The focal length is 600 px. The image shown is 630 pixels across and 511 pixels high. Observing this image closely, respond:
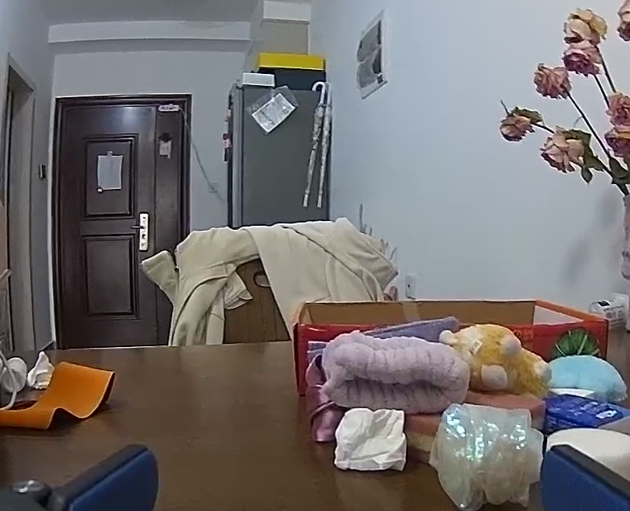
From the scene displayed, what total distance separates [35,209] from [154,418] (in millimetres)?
4303

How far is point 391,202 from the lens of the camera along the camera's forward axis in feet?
8.04

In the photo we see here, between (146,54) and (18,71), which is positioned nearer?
(18,71)

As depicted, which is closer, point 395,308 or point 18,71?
point 395,308

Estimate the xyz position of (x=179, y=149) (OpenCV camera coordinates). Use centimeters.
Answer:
(-114.1, -90.0, 491.2)

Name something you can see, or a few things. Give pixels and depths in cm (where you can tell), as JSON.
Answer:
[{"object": "orange strap", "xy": [56, 402]}, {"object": "light blue plush", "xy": [587, 379], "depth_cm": 49.9}, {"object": "wooden table", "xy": [209, 410], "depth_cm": 52.6}, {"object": "white foam puck", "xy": [603, 451]}, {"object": "yellow plush toy", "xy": [495, 357], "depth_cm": 44.3}, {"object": "red cardboard box", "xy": [575, 321]}]

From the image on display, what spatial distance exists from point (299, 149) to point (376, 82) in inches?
34.61

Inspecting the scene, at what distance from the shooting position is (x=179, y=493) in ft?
1.11

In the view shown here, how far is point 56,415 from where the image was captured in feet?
1.60

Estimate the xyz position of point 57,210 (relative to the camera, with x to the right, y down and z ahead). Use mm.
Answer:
(-2151, -405, 4699)

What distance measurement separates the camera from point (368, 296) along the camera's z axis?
1.42 meters

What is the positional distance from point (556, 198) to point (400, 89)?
1.15 metres

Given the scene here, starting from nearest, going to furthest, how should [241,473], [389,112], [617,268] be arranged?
[241,473], [617,268], [389,112]

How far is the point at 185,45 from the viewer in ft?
15.64

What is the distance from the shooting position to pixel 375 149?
263.3cm

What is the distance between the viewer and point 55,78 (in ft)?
15.21

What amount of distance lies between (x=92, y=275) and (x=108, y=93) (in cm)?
152.7

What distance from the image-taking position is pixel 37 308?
4288 mm
